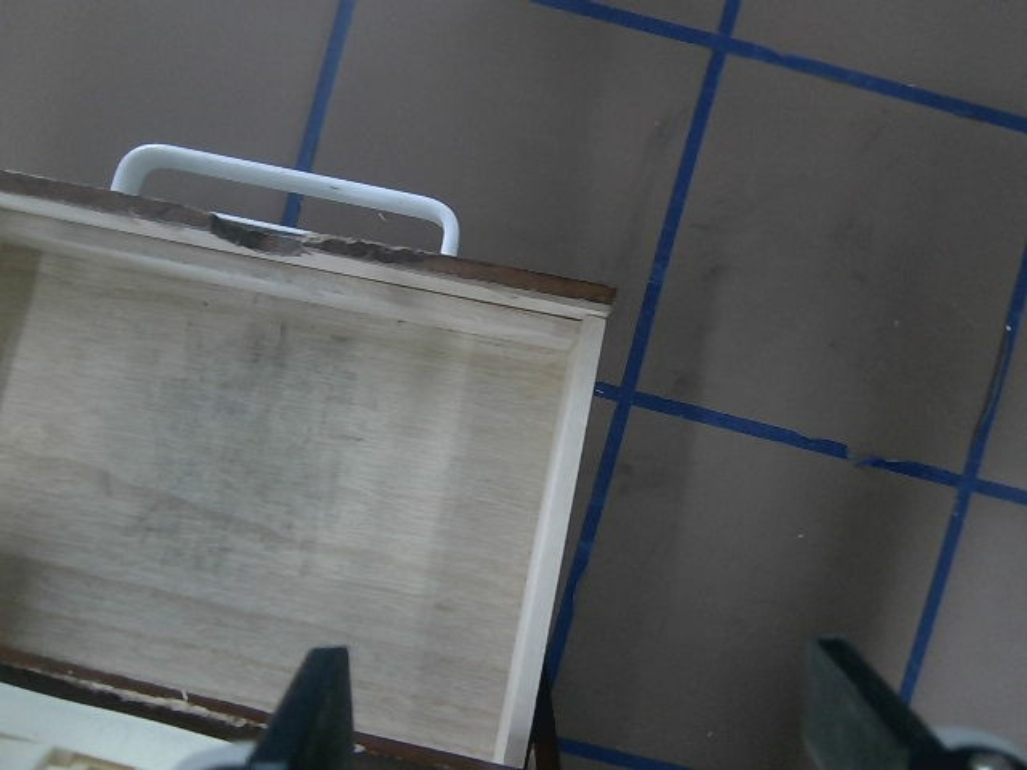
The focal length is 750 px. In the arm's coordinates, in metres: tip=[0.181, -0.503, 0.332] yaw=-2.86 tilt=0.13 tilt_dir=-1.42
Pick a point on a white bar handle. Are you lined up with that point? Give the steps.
White bar handle: at (145, 159)
Going straight down, the gripper lands at: (540, 522)
Error right in the picture ~ -0.182 m
Error up in the picture ~ 0.173 m
Picture right, in the arm's axes = (cos(yaw), sin(yaw)) = (cos(-2.86), sin(-2.86)) = (-0.961, -0.278)
Picture up, in the arm's axes = (-sin(yaw), cos(yaw)) = (0.278, -0.961)
Move = error right * picture right + error up * picture up = -0.182 * (-0.961, -0.278) + 0.173 * (0.278, -0.961) = (0.223, -0.116) m
Goal = tip + move = (0.181, -0.503) + (0.223, -0.116) = (0.404, -0.619) m
Distance to move = sqrt(0.223**2 + (-0.116)**2) = 0.251 m
Lined up (within 0.02 m)? 0.251 >= 0.02, so no
